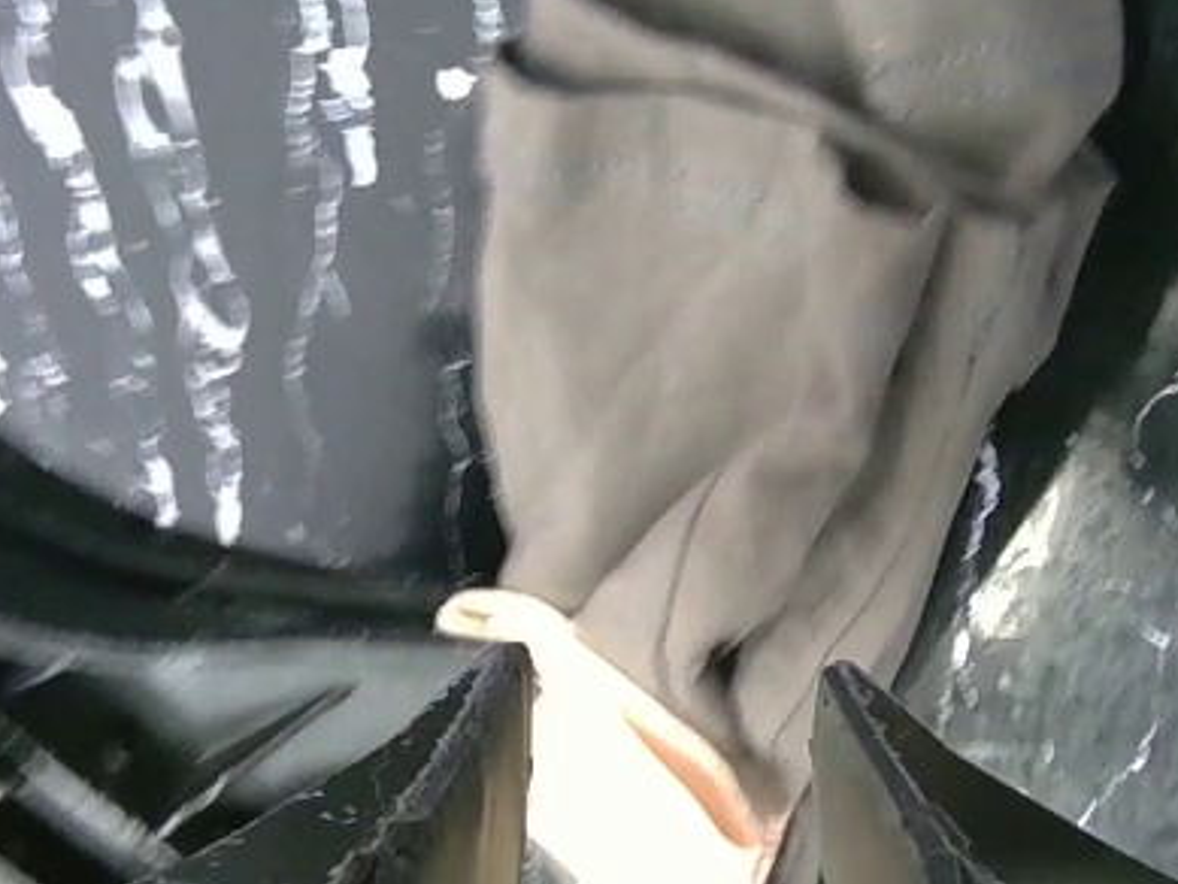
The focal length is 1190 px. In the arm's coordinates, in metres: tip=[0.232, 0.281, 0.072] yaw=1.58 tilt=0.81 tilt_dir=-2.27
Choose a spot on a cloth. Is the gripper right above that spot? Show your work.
Cloth: at (797, 174)
Spot straight below the gripper: (850, 572)
Error right in the image ≈ -0.006 m
Error up in the image ≈ 0.059 m
Image right, in the arm's axes = (cos(yaw), sin(yaw)) = (cos(1.58), sin(1.58)) = (-0.009, 1.000)
Image up, in the arm's axes = (-sin(yaw), cos(yaw)) = (-1.000, -0.009)
Move = error right × image right + error up × image up = -0.006 × (-0.009, 1.000) + 0.059 × (-1.000, -0.009) = (-0.059, -0.007) m
New position = tip + move = (0.232, 0.281) + (-0.059, -0.007) = (0.173, 0.274) m
Distance to move = √((-0.059)² + (-0.007)²) = 0.059 m
Lined up (within 0.02 m)? 0.059 ≥ 0.02, so no
